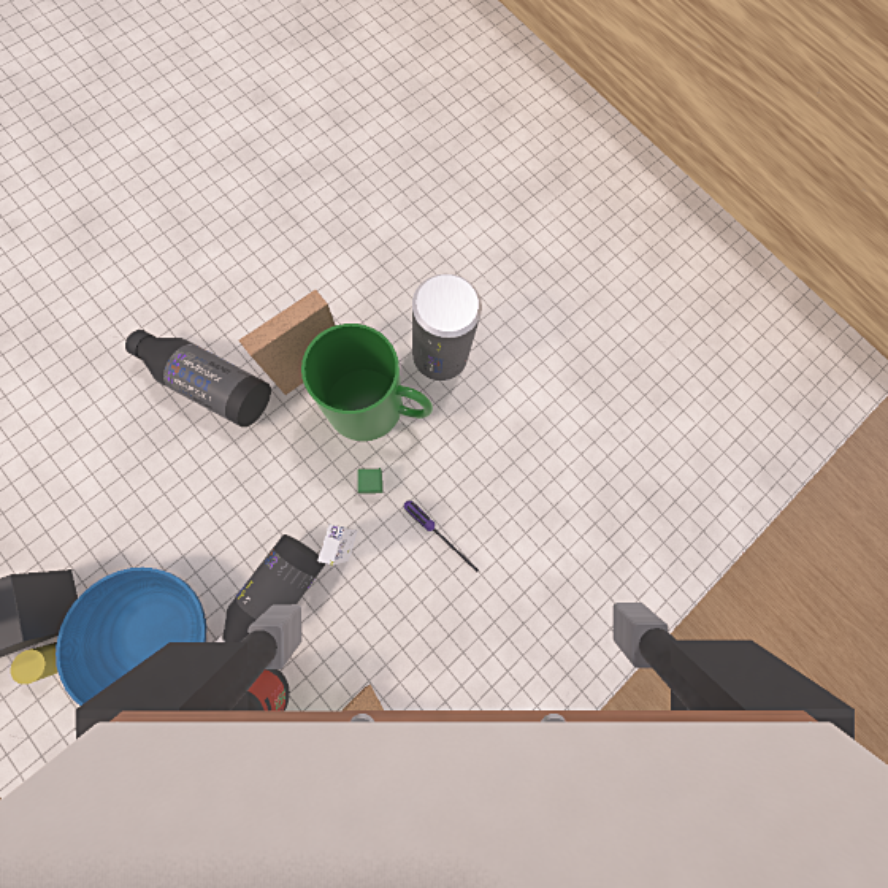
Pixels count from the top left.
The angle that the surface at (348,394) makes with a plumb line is 90°.
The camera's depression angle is 77°.
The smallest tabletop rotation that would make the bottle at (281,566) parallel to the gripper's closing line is 55°.
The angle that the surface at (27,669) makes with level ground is 0°.
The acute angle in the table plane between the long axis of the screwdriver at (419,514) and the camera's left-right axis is 43°.
